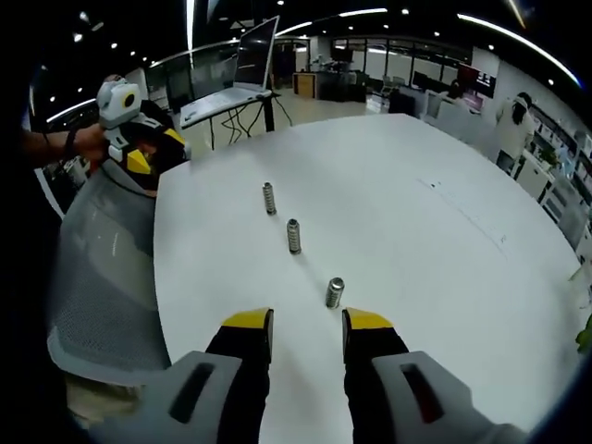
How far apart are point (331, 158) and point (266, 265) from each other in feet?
1.05

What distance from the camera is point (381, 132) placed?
61.4 centimetres

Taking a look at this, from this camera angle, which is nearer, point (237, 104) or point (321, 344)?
point (321, 344)

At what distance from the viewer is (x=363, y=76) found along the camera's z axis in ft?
12.62

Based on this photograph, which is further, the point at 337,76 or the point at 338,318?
the point at 337,76

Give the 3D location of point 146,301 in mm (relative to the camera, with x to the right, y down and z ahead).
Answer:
(-253, 121, 221)

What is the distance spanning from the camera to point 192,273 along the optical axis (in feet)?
0.82

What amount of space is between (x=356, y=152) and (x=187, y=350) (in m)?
0.55

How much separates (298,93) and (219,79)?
2.31 m

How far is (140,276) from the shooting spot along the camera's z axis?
245 mm

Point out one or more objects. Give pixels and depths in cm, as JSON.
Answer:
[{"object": "spring", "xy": [294, 237], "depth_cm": 24.7}]

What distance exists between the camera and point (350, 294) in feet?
0.75

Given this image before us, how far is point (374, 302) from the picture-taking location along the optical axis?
0.22m

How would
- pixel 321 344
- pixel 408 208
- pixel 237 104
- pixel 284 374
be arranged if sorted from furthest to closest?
1. pixel 237 104
2. pixel 408 208
3. pixel 321 344
4. pixel 284 374

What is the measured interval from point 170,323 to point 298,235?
8.55 inches

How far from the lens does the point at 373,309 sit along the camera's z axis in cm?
21.2

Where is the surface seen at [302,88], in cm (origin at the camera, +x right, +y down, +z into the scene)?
(-2.6, -352.6, 414.4)

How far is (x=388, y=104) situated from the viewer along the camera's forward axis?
151.12 inches
